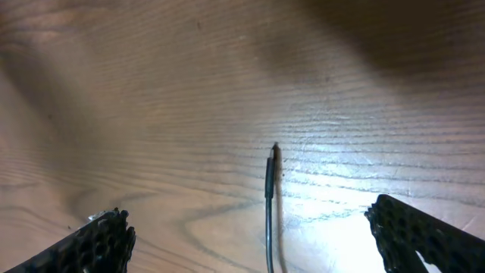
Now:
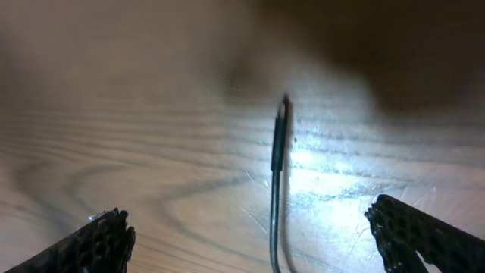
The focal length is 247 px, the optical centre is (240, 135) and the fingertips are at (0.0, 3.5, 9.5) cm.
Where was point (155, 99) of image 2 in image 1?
[182, 142]
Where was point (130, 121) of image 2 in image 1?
[162, 158]
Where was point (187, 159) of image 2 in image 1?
[204, 188]
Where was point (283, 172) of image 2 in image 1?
[276, 199]
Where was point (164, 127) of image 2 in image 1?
[187, 163]
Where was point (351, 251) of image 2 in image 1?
[332, 264]
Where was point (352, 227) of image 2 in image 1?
[331, 244]
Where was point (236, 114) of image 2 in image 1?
[240, 155]
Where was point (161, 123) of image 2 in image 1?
[185, 160]
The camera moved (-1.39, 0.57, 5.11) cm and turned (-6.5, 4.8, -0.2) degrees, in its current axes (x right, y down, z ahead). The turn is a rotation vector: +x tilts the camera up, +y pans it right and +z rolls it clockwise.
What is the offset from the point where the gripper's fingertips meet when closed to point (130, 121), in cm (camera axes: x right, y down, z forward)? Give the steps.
Match in image 1: (162, 158)
Lens distortion: small
With the camera's turn undone = (162, 158) rotated by (6.5, -4.8, 0.2) degrees = (139, 130)
Shift in x = 139 − 130 = 9 px, too small to triangulate
Depth ≈ 17.7 cm
Right of the camera = (x − centre x) × depth ÷ focal length = (130 − 240) × 17.7 ÷ 247 = -7.9 cm
Down from the camera = (y − centre y) × depth ÷ focal length = (121 − 135) × 17.7 ÷ 247 = -1.0 cm
From the fingertips = (right, down, depth) − fingertips = (-7.9, -1.0, 17.7) − (0.0, 3.5, 9.5) = (-7.9, -4.5, 8.2) cm
Between the fingers? no
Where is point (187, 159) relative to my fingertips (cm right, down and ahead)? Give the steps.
Match in image 1: (204, 188)
Lens distortion: small
With the camera's turn undone = (204, 188) rotated by (6.5, -4.8, 0.2) degrees = (183, 160)
Shift in x = 183 − 187 = -4 px, too small to triangulate
Depth ≈ 17.0 cm
Right of the camera = (x − centre x) × depth ÷ focal length = (187 − 240) × 17.0 ÷ 247 = -3.6 cm
Down from the camera = (y − centre y) × depth ÷ focal length = (159 − 135) × 17.0 ÷ 247 = 1.7 cm
From the fingertips = (right, down, depth) − fingertips = (-3.6, 1.7, 17.0) − (0.0, 3.5, 9.5) = (-3.6, -1.8, 7.5) cm
Between the fingers? no
